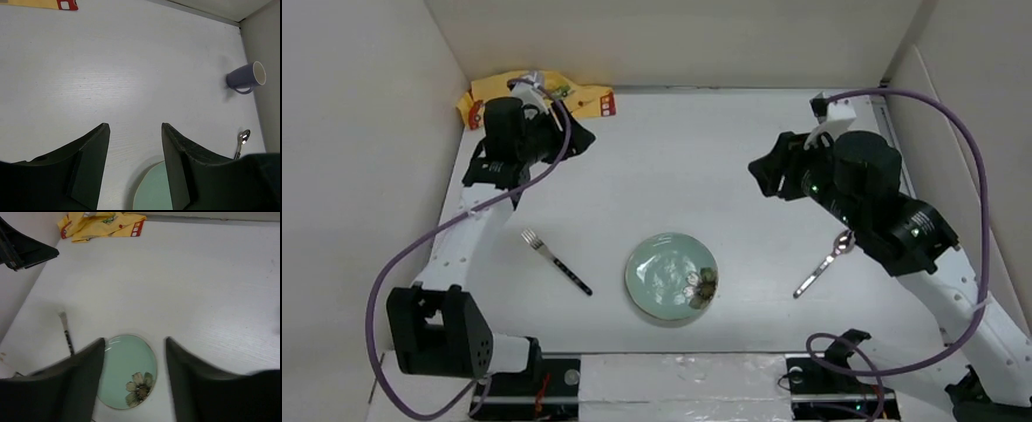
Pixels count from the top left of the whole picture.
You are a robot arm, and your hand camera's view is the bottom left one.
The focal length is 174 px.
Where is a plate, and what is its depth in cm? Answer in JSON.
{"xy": [129, 369], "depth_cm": 48.7}
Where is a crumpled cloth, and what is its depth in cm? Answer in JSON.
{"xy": [100, 225], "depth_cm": 71.6}
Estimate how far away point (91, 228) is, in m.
0.735
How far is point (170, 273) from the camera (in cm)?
55.5
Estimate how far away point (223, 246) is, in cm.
53.2
